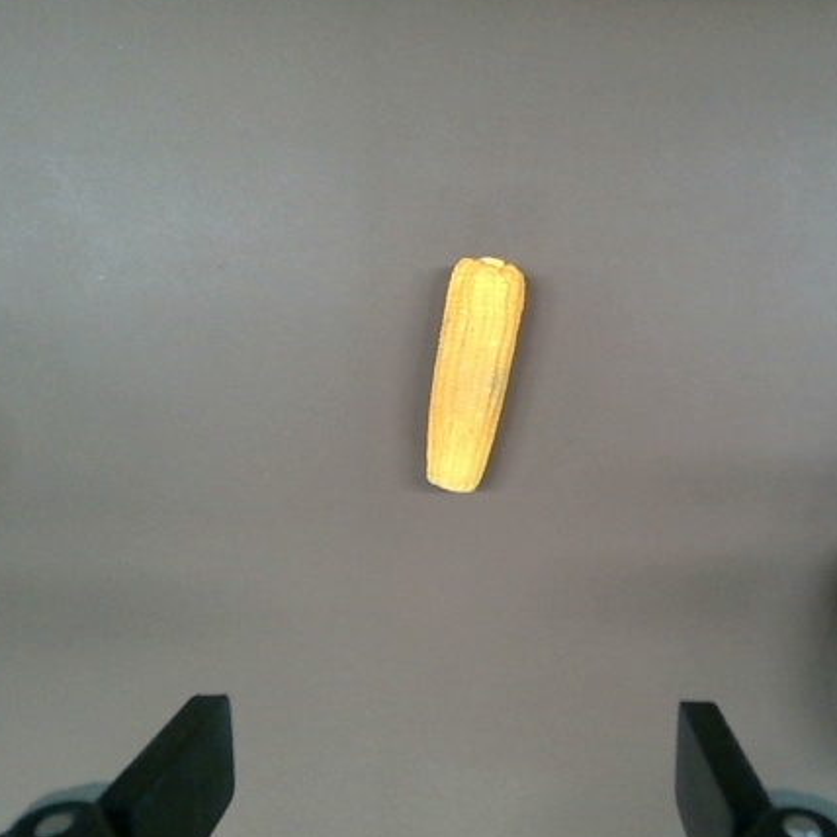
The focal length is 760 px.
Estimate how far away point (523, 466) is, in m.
0.544
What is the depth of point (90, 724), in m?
0.566
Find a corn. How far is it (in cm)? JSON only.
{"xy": [487, 284], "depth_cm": 47.7}
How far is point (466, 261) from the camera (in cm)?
48.7
